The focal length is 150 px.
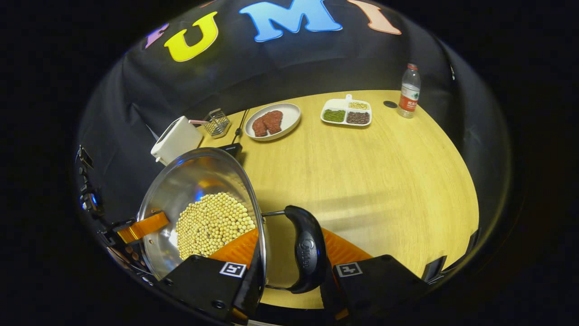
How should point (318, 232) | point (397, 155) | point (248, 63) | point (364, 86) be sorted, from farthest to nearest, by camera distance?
point (364, 86)
point (248, 63)
point (397, 155)
point (318, 232)

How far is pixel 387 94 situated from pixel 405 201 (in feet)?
1.762

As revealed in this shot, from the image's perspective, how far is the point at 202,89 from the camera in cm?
53.3

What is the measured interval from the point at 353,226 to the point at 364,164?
160mm

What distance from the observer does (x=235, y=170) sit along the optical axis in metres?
0.150

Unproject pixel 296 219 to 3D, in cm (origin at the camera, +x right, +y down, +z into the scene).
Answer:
(0.5, 4.8, 10.1)

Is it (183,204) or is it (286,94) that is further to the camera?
(286,94)

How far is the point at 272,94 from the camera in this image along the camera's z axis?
1.946ft

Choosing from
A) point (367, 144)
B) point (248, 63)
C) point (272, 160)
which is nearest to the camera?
point (367, 144)

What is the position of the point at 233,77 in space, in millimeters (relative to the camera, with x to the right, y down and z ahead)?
(-248, -433, 504)

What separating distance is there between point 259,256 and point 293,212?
4.6 centimetres

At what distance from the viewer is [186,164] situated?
18.8cm

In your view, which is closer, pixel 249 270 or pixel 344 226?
pixel 249 270

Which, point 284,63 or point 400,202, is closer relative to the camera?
point 400,202

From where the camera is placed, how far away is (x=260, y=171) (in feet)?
1.243

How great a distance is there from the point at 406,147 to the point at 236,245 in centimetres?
41.5

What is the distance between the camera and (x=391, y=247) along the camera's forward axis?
166mm

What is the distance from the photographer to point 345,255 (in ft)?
0.246

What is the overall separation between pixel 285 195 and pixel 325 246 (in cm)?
22.9

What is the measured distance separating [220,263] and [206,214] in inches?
6.36

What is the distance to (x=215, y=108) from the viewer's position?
0.640 meters

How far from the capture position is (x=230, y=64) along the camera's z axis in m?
0.442

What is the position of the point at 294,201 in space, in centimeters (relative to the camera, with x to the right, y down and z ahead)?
(1.0, 9.2, 29.3)
